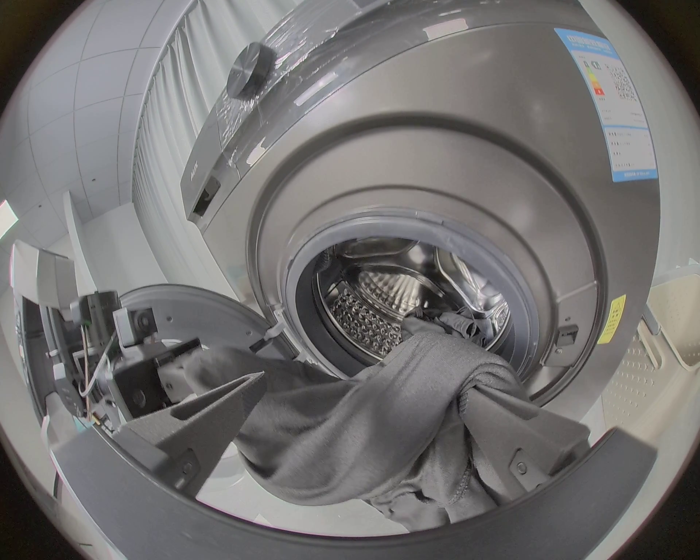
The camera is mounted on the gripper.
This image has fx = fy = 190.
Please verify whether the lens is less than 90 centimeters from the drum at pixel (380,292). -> Yes
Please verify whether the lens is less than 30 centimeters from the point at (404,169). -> Yes
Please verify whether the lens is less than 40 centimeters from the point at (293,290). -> Yes
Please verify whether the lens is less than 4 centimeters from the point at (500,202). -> No
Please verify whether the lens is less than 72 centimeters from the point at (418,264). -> Yes
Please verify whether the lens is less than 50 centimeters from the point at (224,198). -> Yes
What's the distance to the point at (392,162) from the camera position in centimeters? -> 12.5 centimeters
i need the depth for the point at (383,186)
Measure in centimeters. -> 14.1 centimeters
